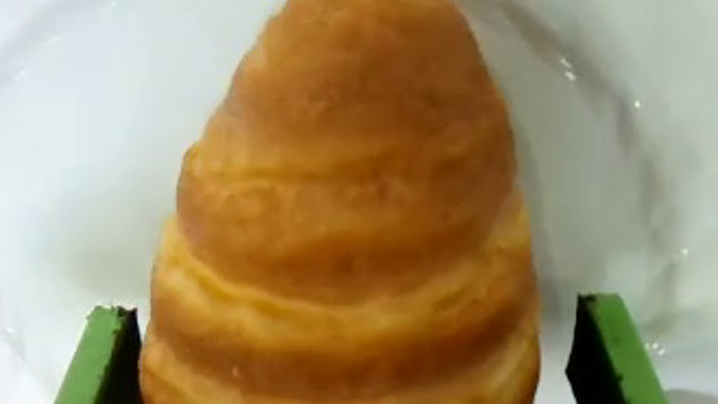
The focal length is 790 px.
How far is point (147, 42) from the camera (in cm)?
12.2
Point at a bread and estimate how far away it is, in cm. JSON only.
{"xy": [343, 350], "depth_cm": 10.4}
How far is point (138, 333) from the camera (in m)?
0.141
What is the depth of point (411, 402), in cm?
10.5
